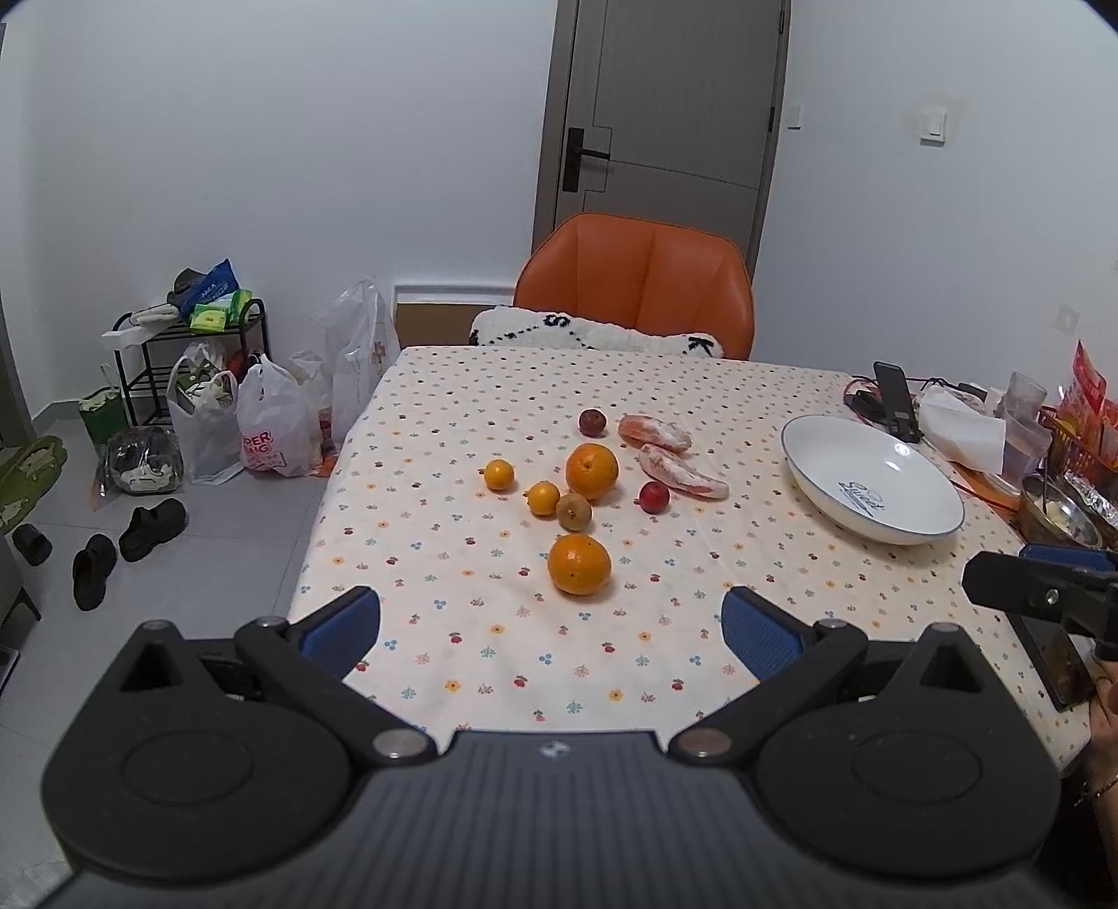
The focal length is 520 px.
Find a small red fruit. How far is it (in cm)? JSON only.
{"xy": [654, 496], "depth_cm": 40.4}
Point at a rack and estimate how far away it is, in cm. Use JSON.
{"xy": [153, 377], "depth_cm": 168.6}
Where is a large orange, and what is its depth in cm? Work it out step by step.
Position in the image: (592, 465)
Opposite edges: (569, 457), (615, 483)
Span in pixels = √((615 - 569)² + (483 - 457)²) = 53 px
True span ≈ 4.1 cm
Depth = focal length × true span / span in pixels = 520 × 4.1 / 53 = 40.2 cm
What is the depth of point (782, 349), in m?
1.745
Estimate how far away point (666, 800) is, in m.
0.049
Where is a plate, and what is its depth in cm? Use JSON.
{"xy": [859, 475], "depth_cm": 48.3}
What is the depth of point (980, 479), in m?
0.529
